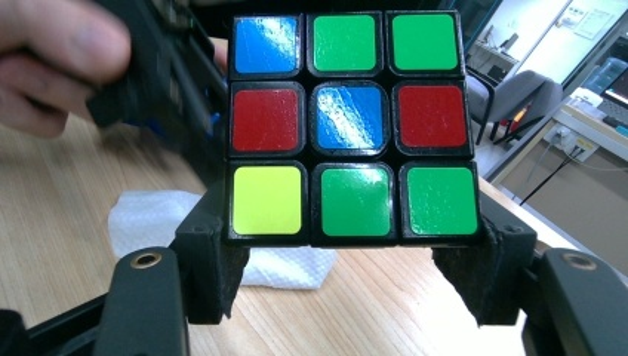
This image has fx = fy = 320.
<question>Give me the depth of the point at (565, 153).</question>
<answer>The point at (565, 153) sits about 129.5 centimeters away.</answer>
<question>Where along the depth axis is the point at (76, 147), counting from the camera?</question>
<answer>The depth is 22.9 centimeters.</answer>
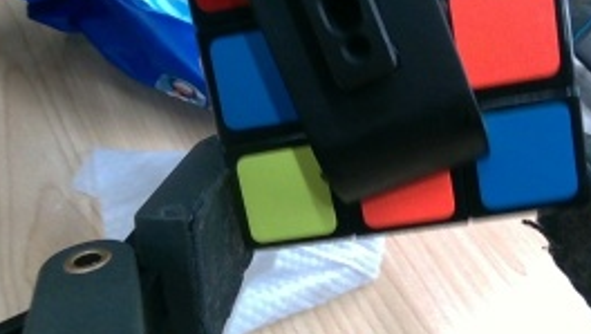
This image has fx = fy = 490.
<question>Give me the depth of the point at (90, 50).</question>
<answer>The point at (90, 50) sits about 22.7 centimeters away.</answer>
<question>Where along the depth axis is the point at (151, 317), counting from the camera?</question>
<answer>The depth is 8.1 centimeters.</answer>
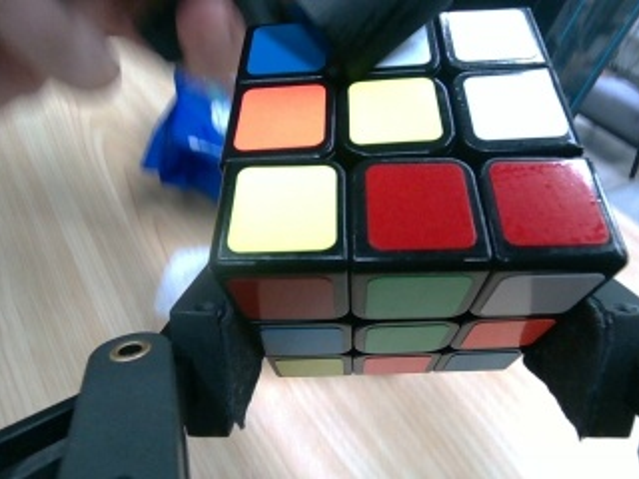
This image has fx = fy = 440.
<question>Give me the depth of the point at (252, 60).</question>
<answer>The point at (252, 60) sits about 7.8 centimeters away.</answer>
<question>Where along the depth axis is the point at (290, 142), counting from the camera?</question>
<answer>The depth is 6.9 centimeters.</answer>
